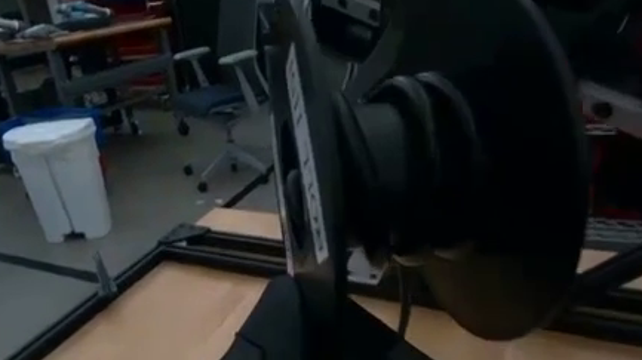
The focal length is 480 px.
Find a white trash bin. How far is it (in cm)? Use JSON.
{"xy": [52, 147], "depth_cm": 235.4}
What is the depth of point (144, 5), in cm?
450.1
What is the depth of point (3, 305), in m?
2.103
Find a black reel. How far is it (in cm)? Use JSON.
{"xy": [435, 171], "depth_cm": 10.2}
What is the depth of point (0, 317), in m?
2.021
